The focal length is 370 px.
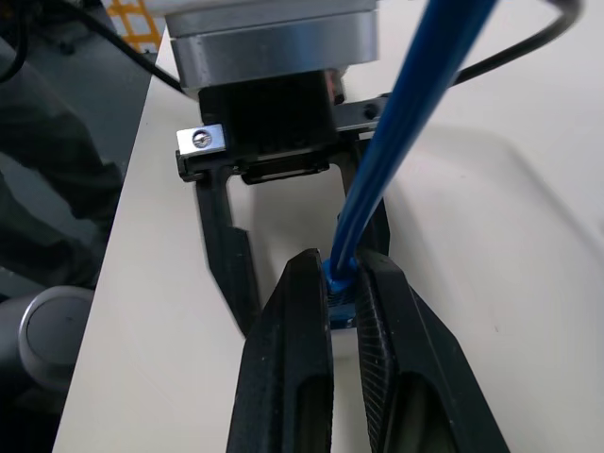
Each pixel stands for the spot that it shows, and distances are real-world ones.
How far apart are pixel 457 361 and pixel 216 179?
9.9cm

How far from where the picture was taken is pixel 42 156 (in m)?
0.81

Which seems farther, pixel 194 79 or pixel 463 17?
pixel 194 79

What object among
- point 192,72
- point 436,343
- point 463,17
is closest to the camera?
point 463,17

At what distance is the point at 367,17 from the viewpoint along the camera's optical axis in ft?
0.28

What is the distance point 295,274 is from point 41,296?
1.036 ft

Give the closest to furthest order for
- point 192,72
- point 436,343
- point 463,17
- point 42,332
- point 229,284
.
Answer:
point 463,17
point 436,343
point 192,72
point 229,284
point 42,332

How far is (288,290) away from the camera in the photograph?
0.07 metres

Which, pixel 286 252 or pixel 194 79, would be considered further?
pixel 286 252

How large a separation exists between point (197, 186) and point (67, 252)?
89.4 centimetres

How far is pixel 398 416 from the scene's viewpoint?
0.06m

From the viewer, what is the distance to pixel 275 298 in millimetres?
75

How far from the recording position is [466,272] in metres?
0.17

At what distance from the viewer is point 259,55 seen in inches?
3.45

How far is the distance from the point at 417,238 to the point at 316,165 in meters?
0.07

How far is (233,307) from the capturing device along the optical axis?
126 millimetres

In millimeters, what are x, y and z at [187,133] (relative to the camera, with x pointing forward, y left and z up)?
(130, 39, 33)

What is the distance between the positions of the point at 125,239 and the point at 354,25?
17.0 centimetres

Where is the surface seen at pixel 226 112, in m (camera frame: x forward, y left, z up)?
(0.127, 0.025, 0.040)

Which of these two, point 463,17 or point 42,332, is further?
point 42,332

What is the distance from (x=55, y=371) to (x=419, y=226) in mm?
289

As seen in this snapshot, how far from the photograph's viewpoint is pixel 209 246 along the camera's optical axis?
13.0cm

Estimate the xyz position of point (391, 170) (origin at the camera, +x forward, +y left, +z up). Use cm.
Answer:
(5.7, -1.4, 0.9)
